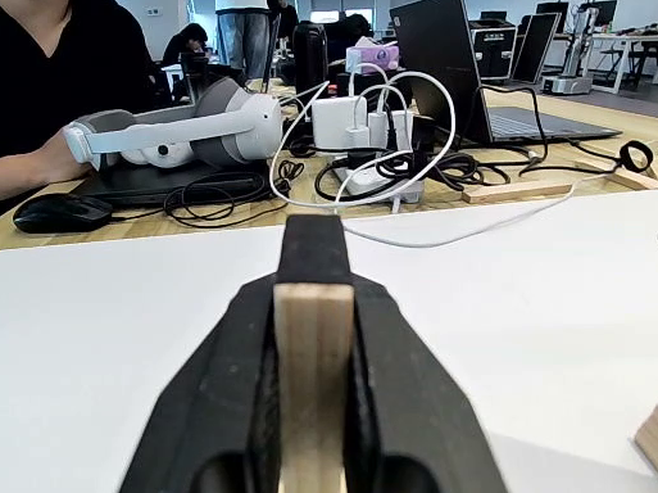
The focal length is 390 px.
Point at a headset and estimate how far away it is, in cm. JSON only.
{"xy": [232, 127], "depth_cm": 49.7}
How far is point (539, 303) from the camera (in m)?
0.279
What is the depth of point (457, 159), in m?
0.526
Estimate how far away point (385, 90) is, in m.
0.518
